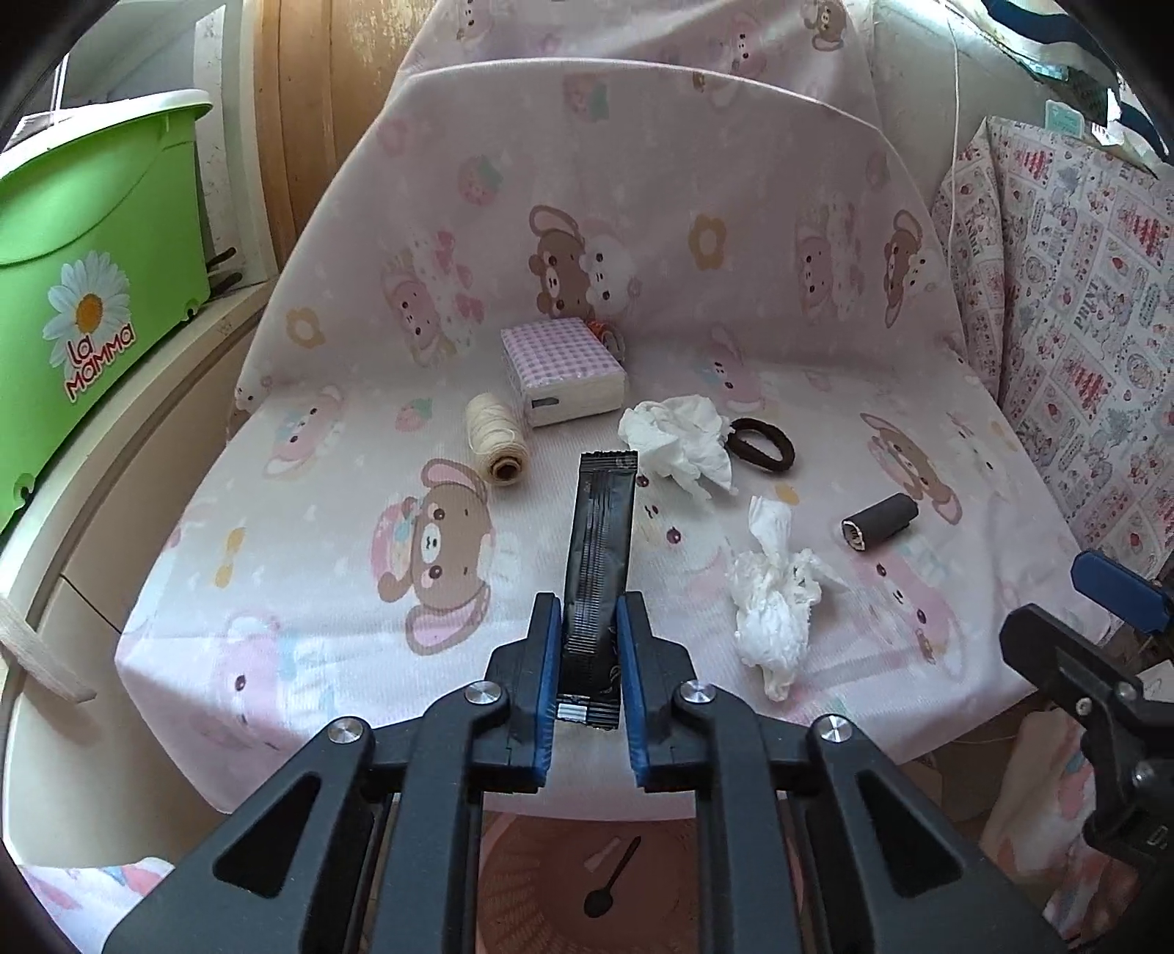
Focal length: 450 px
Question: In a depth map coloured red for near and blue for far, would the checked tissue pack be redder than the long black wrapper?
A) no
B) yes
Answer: A)

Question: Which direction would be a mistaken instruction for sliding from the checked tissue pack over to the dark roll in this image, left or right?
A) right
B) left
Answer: B)

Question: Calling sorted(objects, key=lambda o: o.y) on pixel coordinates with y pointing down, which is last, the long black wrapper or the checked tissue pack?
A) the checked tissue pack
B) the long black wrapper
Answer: B)

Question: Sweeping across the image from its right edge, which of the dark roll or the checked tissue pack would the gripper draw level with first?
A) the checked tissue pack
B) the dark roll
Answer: B)

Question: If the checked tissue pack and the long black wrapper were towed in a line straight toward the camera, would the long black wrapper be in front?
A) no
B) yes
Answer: B)

